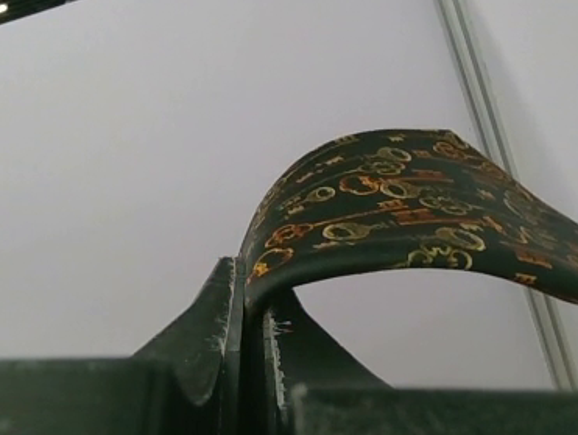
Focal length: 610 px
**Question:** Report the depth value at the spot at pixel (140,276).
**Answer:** 760 millimetres

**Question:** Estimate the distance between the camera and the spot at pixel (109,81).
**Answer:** 731 millimetres

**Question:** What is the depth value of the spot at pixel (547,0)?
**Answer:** 709 millimetres

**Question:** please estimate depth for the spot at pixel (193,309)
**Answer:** 108 millimetres

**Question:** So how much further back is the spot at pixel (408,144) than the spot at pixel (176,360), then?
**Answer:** 61 millimetres

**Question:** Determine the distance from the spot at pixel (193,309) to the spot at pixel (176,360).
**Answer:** 24 millimetres

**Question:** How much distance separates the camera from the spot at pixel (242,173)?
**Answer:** 787 millimetres

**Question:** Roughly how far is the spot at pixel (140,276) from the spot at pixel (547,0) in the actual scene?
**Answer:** 586 millimetres

